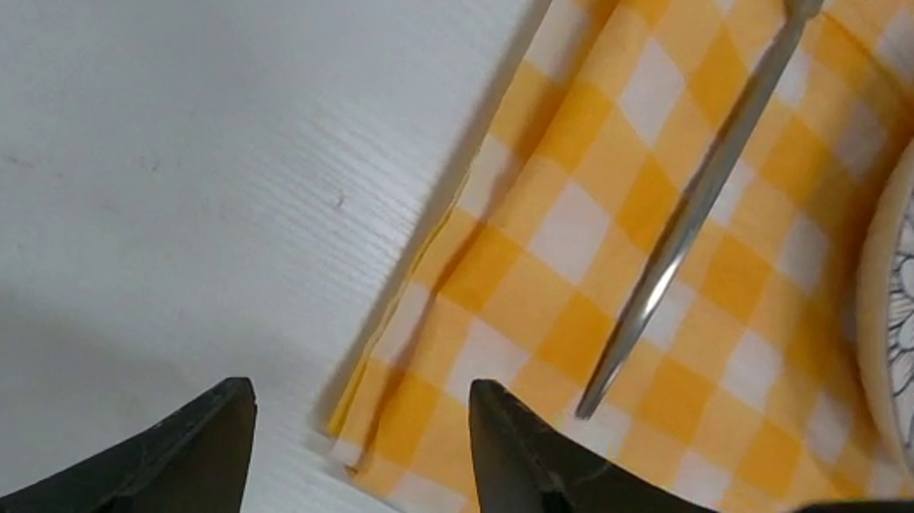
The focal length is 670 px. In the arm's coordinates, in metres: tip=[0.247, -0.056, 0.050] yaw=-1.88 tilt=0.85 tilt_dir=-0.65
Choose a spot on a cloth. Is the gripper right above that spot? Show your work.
Cloth: at (733, 409)
Where the gripper would land: (317, 357)
Offset right in the picture ~ 0.156 m
Offset up in the picture ~ -0.029 m
Picture right, in the arm's axes = (cos(yaw), sin(yaw)) = (cos(-1.88), sin(-1.88)) = (-0.304, -0.953)
Picture up, in the arm's axes = (-sin(yaw), cos(yaw)) = (0.953, -0.304)
Move = offset right * picture right + offset up * picture up = 0.156 * (-0.304, -0.953) + (-0.029) * (0.953, -0.304) = (-0.075, -0.140) m
New position = tip + move = (0.247, -0.056) + (-0.075, -0.140) = (0.172, -0.196) m
Distance to move = sqrt((-0.075)**2 + (-0.140)**2) = 0.159 m
Lined up (within 0.02 m)? 0.159 >= 0.02, so no
